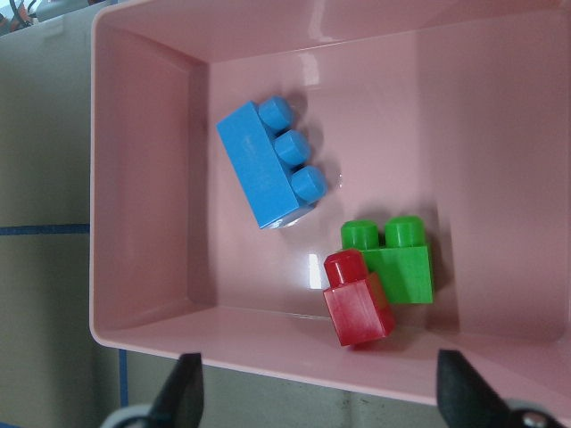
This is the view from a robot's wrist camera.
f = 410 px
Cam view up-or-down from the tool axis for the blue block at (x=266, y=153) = up
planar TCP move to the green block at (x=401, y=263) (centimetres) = right: 6.4, up: 1.1
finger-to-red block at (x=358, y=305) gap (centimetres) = 10.6
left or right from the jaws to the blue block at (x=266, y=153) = left
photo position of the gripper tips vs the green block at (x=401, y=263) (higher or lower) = lower
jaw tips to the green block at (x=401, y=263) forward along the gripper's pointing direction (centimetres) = 12.0
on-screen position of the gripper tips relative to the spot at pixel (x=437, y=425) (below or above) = above
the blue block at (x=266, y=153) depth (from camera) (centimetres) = 31.7
